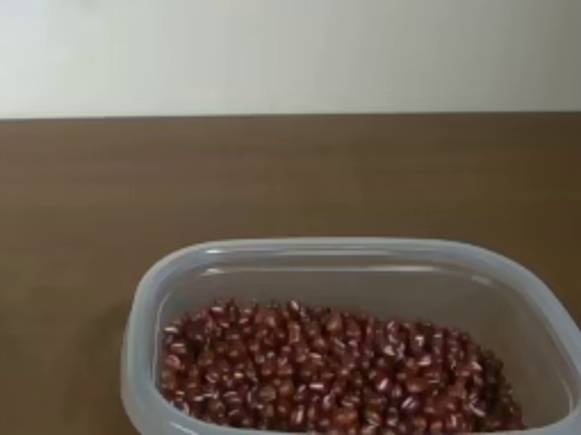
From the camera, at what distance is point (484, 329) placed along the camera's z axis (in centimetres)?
32.3

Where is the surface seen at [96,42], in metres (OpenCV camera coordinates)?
(-0.157, -0.143, 0.582)

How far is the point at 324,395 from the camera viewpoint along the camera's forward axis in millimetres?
279

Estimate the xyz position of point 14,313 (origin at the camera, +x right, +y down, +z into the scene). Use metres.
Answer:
(-0.149, 0.052, 0.383)

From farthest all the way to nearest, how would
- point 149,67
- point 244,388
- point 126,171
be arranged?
point 149,67 → point 126,171 → point 244,388

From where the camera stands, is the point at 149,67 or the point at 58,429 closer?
the point at 58,429

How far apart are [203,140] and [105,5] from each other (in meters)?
0.13

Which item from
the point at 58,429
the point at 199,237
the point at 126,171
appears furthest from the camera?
the point at 126,171

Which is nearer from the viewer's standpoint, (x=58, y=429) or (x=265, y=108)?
(x=58, y=429)

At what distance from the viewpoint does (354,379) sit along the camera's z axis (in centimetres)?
28.7

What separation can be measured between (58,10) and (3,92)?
8.7 cm

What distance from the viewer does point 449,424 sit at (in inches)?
10.90

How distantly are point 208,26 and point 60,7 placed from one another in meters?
0.12

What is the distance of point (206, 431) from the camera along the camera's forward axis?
0.23 meters

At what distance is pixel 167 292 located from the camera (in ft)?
0.97

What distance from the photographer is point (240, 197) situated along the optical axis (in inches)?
19.93

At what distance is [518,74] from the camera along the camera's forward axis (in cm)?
63.8

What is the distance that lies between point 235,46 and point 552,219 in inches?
10.61

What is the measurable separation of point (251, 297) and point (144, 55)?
337 mm

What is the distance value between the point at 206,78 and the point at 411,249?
0.34 metres

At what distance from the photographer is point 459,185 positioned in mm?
532

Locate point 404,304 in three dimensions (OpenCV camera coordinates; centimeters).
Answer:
(4.7, 3.7, 32.9)

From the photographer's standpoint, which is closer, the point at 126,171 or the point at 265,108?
the point at 126,171
